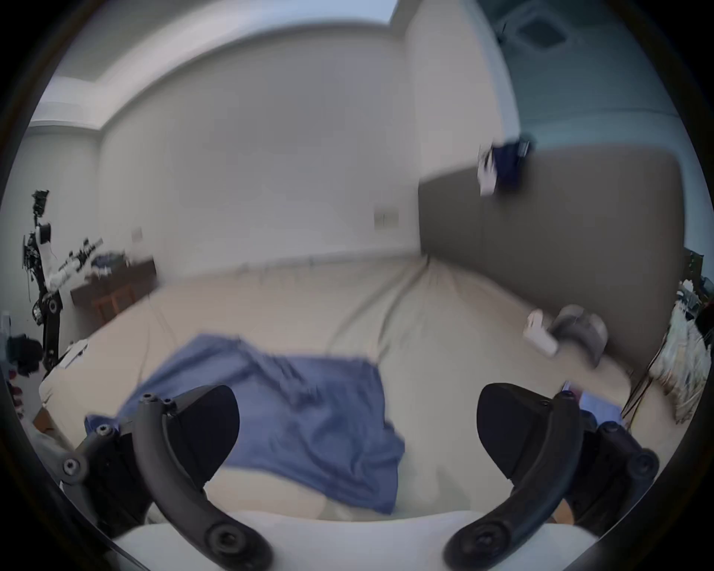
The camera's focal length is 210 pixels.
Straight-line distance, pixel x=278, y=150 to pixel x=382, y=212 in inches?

34 in

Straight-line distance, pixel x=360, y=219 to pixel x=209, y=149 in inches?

50 in

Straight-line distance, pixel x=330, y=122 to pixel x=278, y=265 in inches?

43 in

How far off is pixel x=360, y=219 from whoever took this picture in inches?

57 in

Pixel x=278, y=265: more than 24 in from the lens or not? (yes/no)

Yes

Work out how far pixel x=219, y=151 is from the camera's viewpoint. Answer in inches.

43 in

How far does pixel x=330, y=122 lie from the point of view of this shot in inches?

46 in

